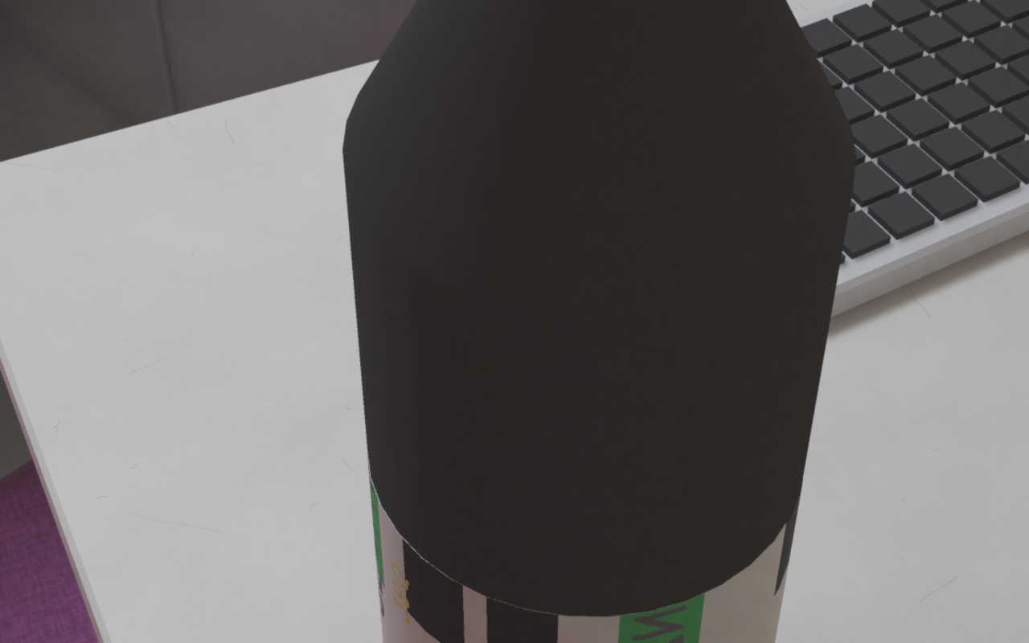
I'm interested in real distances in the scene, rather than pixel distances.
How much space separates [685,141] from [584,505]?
72 millimetres

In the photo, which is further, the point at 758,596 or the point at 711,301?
the point at 758,596

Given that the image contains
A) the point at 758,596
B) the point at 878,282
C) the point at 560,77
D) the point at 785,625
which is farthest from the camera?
the point at 878,282

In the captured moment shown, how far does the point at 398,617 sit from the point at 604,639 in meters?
0.05

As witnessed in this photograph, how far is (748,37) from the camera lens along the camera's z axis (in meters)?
0.28

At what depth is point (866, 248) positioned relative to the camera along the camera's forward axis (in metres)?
0.62

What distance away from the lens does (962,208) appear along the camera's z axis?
63.2cm

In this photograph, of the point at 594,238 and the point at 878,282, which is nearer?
the point at 594,238

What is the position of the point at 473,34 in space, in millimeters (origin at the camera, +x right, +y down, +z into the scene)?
(-6, -44, 282)

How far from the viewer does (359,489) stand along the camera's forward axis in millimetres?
564

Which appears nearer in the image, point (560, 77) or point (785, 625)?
point (560, 77)

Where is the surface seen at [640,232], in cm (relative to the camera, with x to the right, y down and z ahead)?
(1.9, -1.4, 28.3)

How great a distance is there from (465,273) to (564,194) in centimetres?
2.1

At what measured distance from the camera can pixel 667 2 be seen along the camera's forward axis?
273 mm

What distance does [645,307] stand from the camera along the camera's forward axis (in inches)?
11.27

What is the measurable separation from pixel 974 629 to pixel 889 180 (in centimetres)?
17.8

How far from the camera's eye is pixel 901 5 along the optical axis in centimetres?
71.4

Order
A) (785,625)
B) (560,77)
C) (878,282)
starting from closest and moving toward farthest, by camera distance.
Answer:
(560,77)
(785,625)
(878,282)

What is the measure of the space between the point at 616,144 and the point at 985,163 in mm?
399

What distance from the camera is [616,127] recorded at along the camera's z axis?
0.28 metres

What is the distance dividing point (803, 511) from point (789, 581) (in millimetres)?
27

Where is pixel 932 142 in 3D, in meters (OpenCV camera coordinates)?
(0.148, -0.063, 0.655)

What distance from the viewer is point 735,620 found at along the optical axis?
1.182ft
